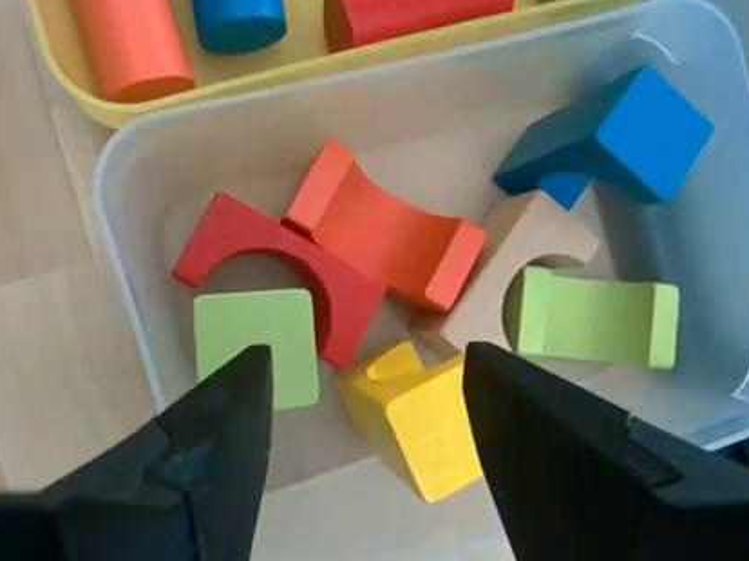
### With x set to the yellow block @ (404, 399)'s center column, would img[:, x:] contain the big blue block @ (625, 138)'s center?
Yes.

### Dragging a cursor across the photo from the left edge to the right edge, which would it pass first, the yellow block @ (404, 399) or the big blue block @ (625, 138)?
The yellow block.

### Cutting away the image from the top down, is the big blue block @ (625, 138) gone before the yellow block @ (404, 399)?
Yes.

